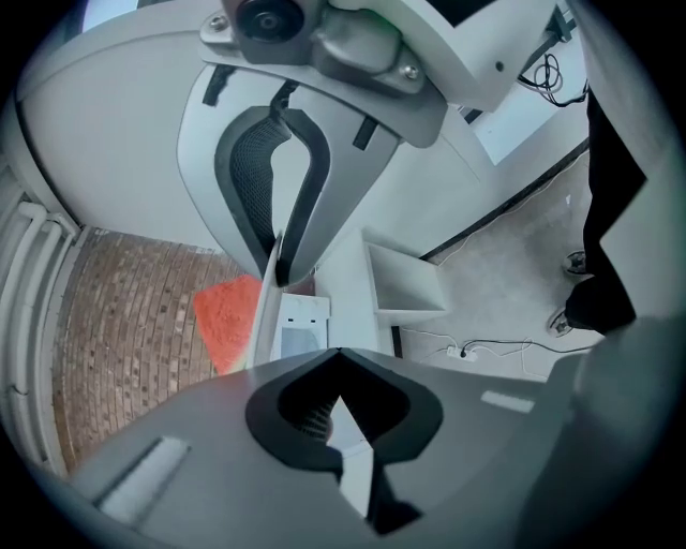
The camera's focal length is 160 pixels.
Along the optical axis, the surface at [356, 331] lies beyond the surface at [265, 240] by 0.469 m.
Out of the surface at [301, 241] and the surface at [334, 280], the one further from the camera is the surface at [334, 280].
From where the picture was taken, the surface at [198, 276] is about 0.771 m away.
From the viewpoint, the surface at [372, 317] is farther than the surface at [300, 211] by approximately 0.422 m.
The surface at [198, 276] lies at a distance from the surface at [301, 241] of about 1.063 m.
The surface at [372, 317] lies at a distance from the surface at [356, 331] of about 0.099 m.
